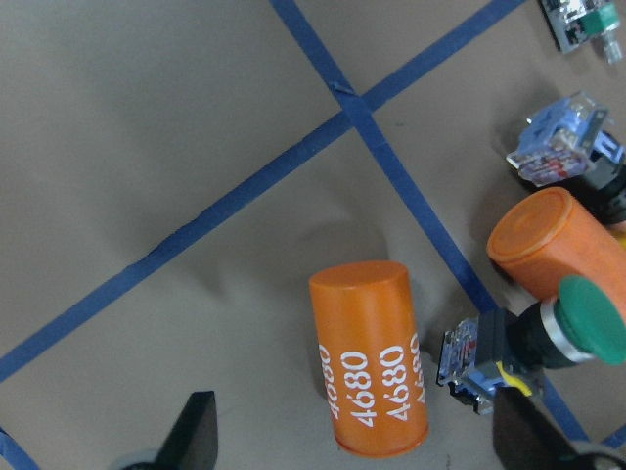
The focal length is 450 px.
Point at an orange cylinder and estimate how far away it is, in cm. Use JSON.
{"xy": [362, 299], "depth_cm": 18.7}
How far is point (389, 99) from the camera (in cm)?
22.0
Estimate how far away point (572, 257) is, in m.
0.194
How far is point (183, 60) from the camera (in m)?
0.208
